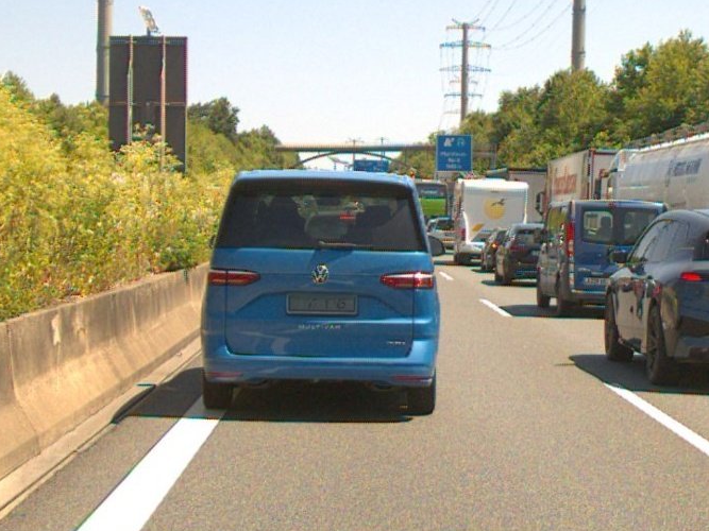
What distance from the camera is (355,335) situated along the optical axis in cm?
1304

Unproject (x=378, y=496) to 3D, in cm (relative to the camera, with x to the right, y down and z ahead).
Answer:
(14, 123, 963)

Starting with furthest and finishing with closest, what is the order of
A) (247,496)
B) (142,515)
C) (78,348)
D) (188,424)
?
(78,348), (188,424), (247,496), (142,515)

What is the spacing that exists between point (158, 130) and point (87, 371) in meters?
13.9

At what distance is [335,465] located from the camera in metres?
10.9

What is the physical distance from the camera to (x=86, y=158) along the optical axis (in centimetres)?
1731

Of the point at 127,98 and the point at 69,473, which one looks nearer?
the point at 69,473

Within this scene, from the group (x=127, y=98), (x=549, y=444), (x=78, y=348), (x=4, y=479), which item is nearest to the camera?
(x=4, y=479)

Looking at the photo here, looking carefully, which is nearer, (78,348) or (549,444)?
(549,444)

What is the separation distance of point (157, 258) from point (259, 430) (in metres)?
8.90

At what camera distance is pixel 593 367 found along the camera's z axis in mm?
18427

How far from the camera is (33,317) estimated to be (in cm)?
1245

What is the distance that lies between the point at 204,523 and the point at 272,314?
4453mm

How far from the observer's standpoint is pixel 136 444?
11.6m

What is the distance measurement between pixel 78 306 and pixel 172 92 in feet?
45.6

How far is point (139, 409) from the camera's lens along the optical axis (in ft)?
46.8

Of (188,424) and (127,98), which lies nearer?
(188,424)

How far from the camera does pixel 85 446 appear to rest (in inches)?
478

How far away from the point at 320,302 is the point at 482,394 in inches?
110

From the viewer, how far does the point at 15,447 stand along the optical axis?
10854 mm

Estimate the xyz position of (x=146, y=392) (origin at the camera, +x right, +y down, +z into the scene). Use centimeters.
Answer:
(-189, 110, 1573)

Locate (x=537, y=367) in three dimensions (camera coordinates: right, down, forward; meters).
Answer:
(1.96, 1.04, 18.28)

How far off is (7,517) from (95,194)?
8.59 metres
